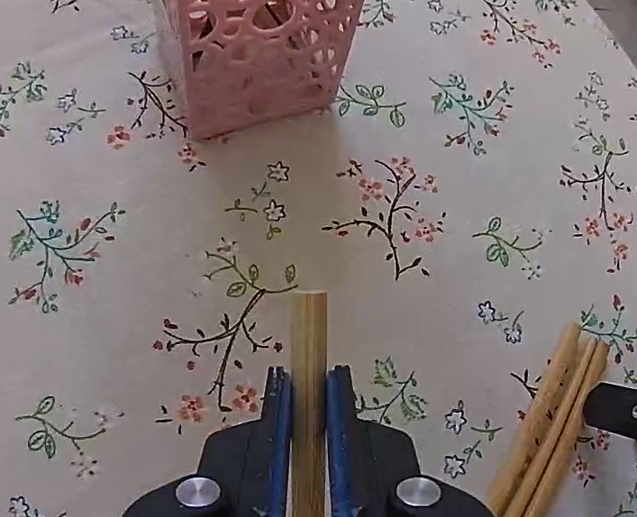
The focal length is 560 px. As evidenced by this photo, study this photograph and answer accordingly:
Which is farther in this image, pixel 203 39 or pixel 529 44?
pixel 529 44

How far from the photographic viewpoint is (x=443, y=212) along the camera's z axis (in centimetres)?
24.1

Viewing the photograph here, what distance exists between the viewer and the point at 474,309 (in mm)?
227

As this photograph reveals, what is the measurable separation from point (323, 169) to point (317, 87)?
0.04 metres

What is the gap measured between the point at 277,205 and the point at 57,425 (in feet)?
0.41

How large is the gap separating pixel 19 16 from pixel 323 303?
0.780ft

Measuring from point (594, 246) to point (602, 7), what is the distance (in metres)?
0.68

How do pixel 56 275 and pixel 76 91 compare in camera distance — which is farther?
pixel 76 91

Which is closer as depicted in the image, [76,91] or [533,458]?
[533,458]

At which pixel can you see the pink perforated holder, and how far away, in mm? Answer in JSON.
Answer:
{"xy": [264, 22], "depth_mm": 181}

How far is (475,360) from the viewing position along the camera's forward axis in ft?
0.72

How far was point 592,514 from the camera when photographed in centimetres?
20.4

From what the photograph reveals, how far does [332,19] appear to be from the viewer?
19.1cm

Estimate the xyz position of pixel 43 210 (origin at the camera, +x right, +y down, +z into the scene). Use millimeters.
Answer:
(-114, -20, 211)

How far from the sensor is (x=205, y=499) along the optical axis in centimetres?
7.8

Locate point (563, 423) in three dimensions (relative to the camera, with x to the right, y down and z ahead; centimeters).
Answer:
(10.4, 7.1, 21.4)

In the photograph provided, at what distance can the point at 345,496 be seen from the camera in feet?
0.27

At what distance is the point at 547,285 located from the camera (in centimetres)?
23.7
